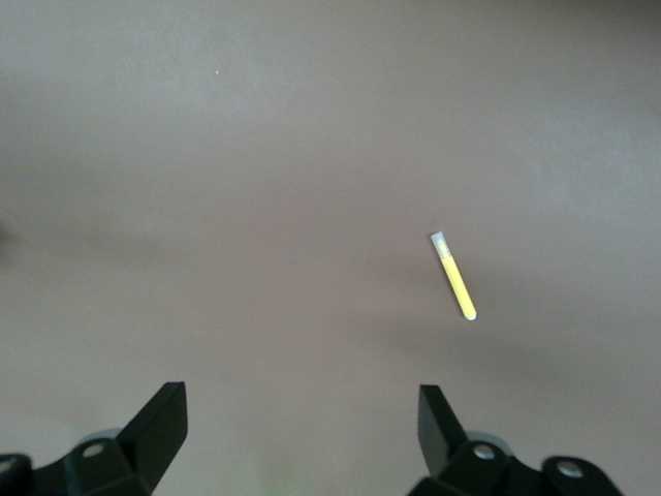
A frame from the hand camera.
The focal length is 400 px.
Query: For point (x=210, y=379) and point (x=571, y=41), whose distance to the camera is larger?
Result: Point (x=210, y=379) is farther.
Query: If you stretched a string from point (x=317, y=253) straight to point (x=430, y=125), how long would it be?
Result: About 0.219 metres, straight-line.
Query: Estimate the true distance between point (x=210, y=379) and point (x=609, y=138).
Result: That's roughly 0.631 metres.
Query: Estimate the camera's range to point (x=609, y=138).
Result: I'd estimate 0.490 metres.
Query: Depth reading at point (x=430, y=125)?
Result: I'd estimate 0.497 metres.
